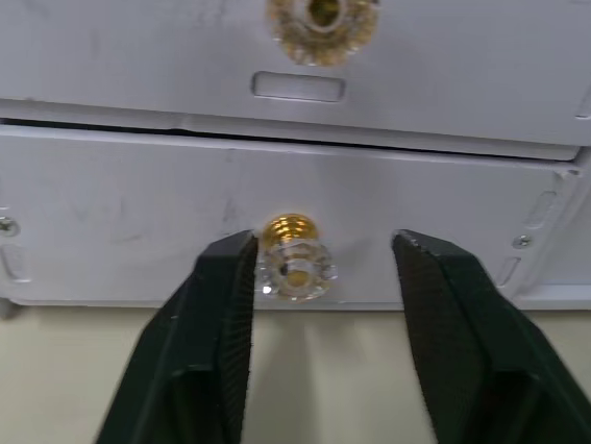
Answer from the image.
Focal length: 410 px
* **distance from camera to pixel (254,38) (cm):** 7.7
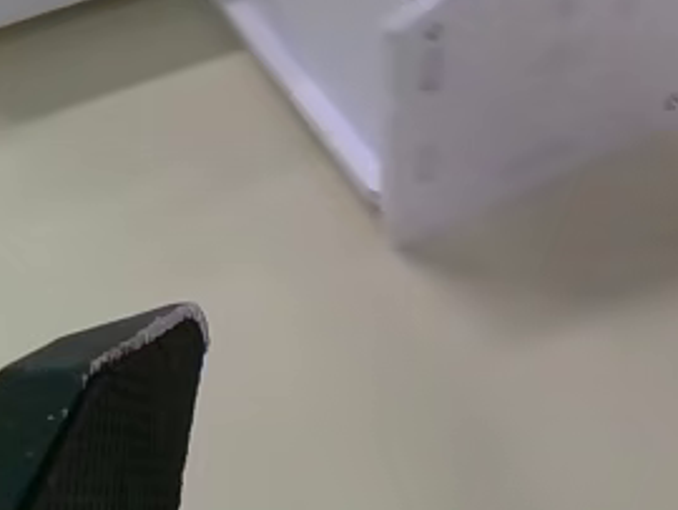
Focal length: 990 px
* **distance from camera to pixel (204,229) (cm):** 26.8
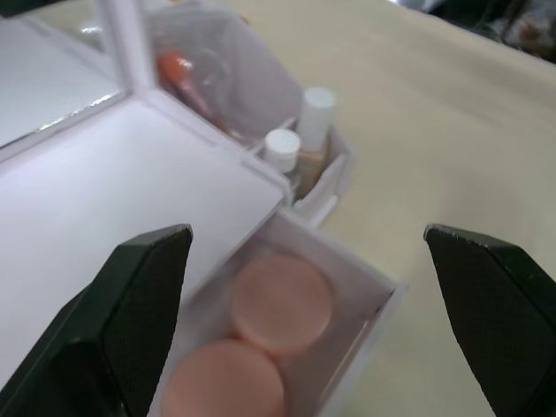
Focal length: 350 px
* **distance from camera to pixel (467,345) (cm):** 8.0
